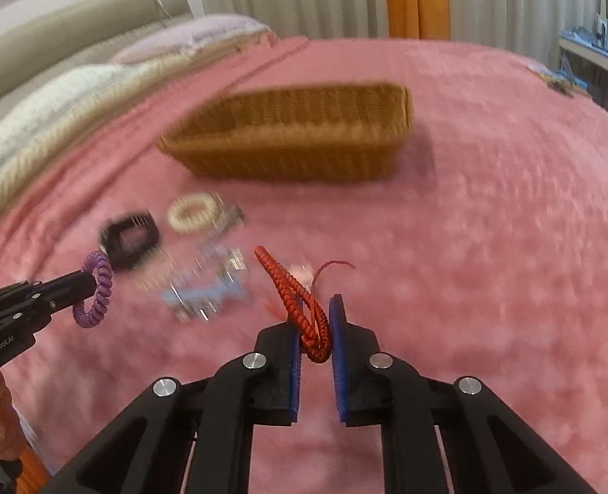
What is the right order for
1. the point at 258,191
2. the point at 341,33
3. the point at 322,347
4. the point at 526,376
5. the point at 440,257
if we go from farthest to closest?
the point at 341,33 > the point at 258,191 > the point at 440,257 > the point at 526,376 > the point at 322,347

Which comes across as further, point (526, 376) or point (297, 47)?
point (297, 47)

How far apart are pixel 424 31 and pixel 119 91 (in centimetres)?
181.1

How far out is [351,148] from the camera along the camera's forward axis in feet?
0.76

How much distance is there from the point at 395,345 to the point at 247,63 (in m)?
1.01

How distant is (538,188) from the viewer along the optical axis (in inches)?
9.03

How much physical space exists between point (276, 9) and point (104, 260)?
218.0 centimetres

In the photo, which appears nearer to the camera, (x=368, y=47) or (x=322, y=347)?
(x=322, y=347)

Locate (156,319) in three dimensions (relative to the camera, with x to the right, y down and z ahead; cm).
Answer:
(-11.6, 5.7, 20.1)

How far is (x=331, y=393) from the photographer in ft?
0.48

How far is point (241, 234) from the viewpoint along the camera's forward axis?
9.96 inches

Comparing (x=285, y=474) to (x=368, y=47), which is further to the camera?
(x=368, y=47)

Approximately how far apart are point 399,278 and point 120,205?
35.6cm

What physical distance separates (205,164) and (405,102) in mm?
231

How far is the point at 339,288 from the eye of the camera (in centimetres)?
19.7

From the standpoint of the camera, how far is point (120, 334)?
194 mm

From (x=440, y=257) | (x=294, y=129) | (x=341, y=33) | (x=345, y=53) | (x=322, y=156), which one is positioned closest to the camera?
(x=440, y=257)

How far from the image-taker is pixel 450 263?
0.19 metres

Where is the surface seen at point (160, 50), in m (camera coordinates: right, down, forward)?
(-0.503, -0.665, 0.737)

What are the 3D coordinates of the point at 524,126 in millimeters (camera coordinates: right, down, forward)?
(344, -186, 326)

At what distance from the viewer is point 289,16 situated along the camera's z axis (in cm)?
156.3

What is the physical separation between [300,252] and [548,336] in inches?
7.71

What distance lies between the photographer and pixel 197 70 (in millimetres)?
796
